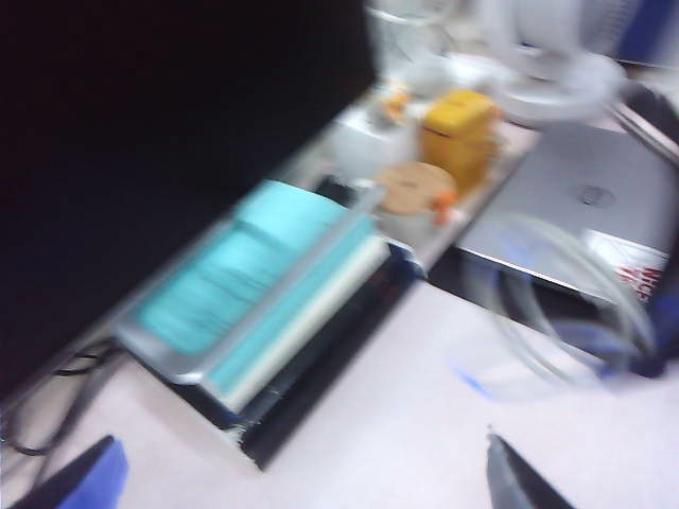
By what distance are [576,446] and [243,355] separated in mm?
315

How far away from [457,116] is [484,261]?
0.19m

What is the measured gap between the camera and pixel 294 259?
525mm

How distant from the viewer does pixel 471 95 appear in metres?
0.64

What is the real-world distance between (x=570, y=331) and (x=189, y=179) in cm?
41.4

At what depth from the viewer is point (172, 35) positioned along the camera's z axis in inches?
13.80

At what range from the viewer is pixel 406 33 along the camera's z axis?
0.74m

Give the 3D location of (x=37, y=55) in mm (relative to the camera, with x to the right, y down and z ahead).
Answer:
(-185, -119, 286)

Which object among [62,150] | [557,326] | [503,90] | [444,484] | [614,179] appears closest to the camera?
[62,150]

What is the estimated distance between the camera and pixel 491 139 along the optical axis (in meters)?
0.68

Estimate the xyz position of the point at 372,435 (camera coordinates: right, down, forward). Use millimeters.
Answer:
(24, 177, 476)

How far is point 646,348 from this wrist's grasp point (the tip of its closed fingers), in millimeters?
155

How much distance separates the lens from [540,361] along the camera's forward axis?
19.79 inches

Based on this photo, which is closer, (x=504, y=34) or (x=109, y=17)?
(x=109, y=17)

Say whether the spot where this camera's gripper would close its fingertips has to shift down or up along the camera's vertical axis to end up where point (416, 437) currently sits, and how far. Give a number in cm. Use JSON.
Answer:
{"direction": "down", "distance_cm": 13.8}

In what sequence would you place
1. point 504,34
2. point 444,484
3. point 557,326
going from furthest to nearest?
point 504,34 > point 557,326 > point 444,484

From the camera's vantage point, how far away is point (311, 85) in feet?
1.61

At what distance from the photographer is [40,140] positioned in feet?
1.00

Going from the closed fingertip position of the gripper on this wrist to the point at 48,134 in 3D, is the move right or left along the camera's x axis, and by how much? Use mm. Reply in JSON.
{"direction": "left", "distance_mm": 181}

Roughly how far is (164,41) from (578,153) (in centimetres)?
58.1

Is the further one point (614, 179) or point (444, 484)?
point (614, 179)

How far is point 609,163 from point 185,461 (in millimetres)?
651

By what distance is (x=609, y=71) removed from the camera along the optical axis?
30.81 inches

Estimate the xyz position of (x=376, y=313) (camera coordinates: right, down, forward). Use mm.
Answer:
(32, 66, 551)

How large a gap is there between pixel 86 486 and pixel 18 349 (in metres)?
0.32

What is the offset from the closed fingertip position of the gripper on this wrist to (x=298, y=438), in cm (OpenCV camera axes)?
(-4.1, 14.6, 39.1)

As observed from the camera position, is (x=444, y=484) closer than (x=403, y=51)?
Yes
